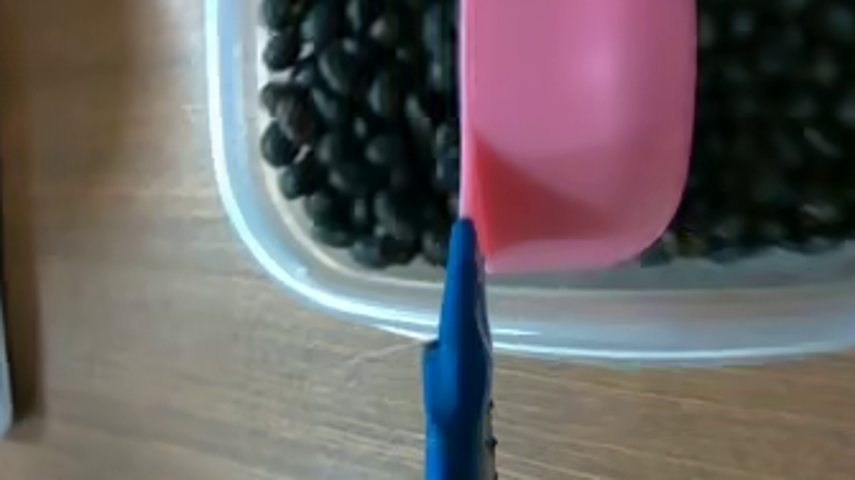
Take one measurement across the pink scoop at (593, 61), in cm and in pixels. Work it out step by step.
Real size ≈ 3.7 cm
Endpoints: (460, 61), (695, 61)
Apparent size = 695 − 460 = 235 px
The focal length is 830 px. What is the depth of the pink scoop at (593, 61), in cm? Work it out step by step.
Distance from the camera = focal length × real size ÷ apparent size = 830 × 3.7 ÷ 235 = 13.1 cm
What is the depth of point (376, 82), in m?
0.170
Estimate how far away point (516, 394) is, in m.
0.236
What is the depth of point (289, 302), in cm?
27.0
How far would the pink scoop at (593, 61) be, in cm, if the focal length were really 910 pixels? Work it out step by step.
Distance from the camera = focal length × real size ÷ apparent size = 910 × 3.7 ÷ 235 = 14.3 cm
